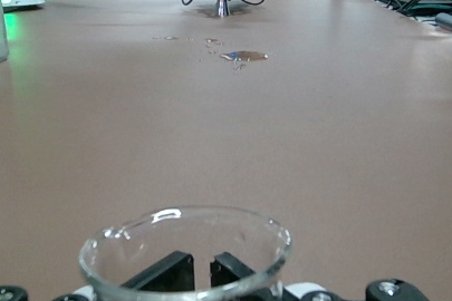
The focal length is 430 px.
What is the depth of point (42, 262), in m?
0.216
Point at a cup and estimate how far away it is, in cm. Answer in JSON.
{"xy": [184, 279], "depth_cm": 13.1}
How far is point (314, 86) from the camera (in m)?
0.511
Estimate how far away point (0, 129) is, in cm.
37.2
